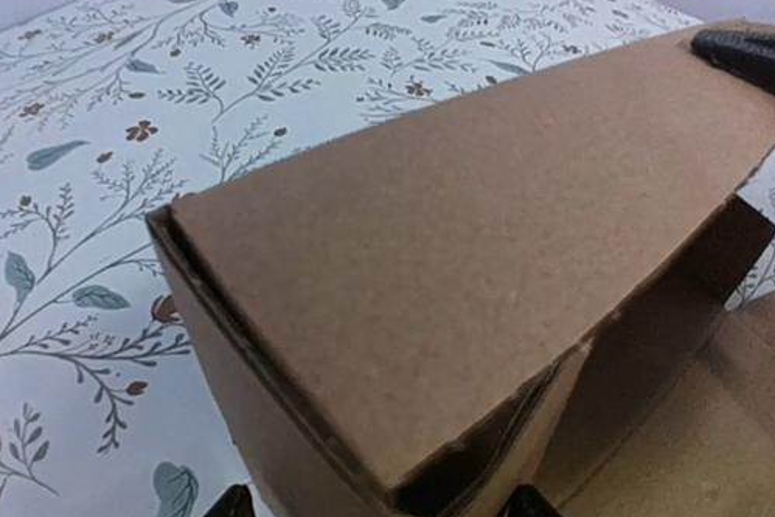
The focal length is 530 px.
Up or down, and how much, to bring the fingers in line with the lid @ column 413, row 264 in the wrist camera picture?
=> 6.0 cm up
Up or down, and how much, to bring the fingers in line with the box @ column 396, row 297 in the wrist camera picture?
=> 5.9 cm up
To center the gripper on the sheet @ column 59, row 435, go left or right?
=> left
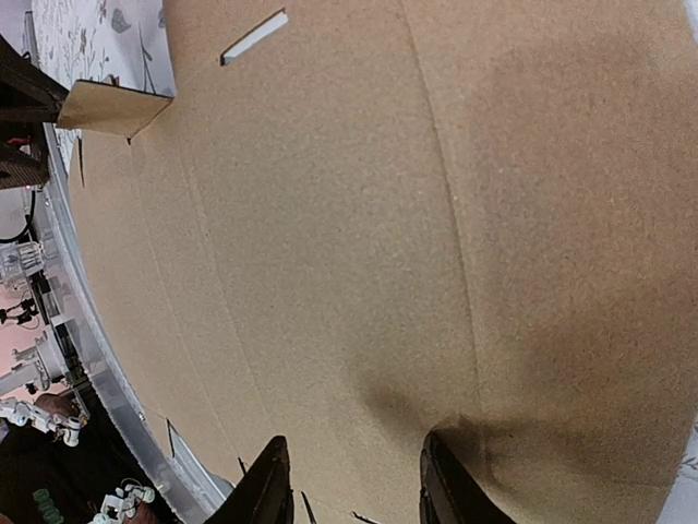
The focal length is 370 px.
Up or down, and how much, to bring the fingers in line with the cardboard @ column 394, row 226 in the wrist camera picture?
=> 6.0 cm up
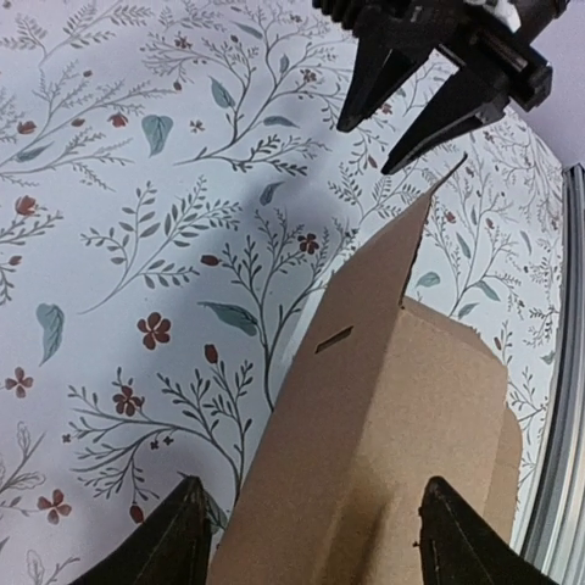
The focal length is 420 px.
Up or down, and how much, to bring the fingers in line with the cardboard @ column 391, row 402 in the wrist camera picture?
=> 0.6 cm up
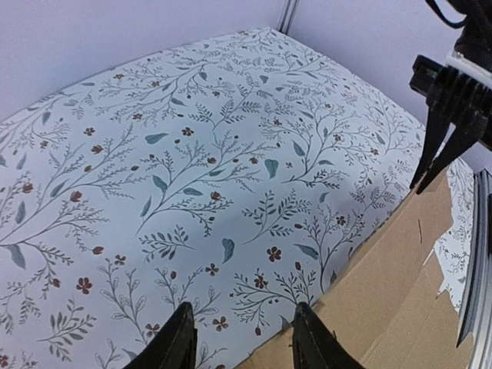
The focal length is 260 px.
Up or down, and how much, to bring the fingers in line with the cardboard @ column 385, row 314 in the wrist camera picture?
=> 14.9 cm down
